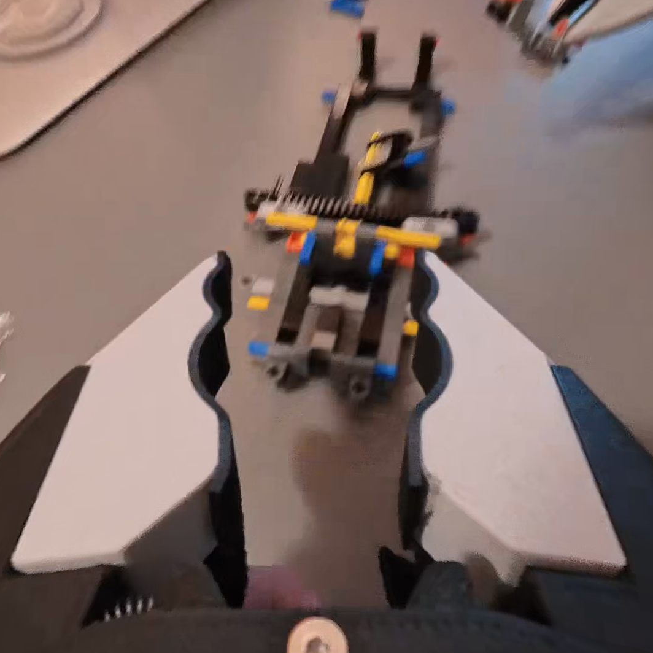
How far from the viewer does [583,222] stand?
223 mm

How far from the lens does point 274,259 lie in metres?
0.224

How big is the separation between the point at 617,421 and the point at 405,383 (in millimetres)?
114

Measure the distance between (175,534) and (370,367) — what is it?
0.117 m

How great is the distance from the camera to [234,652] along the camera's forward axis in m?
0.050

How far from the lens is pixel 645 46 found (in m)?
0.277

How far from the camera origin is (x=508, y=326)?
10.2 cm

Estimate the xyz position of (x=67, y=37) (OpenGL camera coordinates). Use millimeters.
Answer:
(-163, 182, -303)

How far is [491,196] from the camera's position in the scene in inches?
9.21

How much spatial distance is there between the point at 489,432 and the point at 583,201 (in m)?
0.192

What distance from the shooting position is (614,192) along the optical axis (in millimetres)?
230

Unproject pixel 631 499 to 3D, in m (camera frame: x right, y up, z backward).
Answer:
(0.042, -0.024, -0.069)

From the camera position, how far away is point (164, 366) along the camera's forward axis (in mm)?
91

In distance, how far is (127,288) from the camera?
22.2 cm

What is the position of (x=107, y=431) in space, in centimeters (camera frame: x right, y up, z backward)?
(-3.5, -1.6, -7.9)
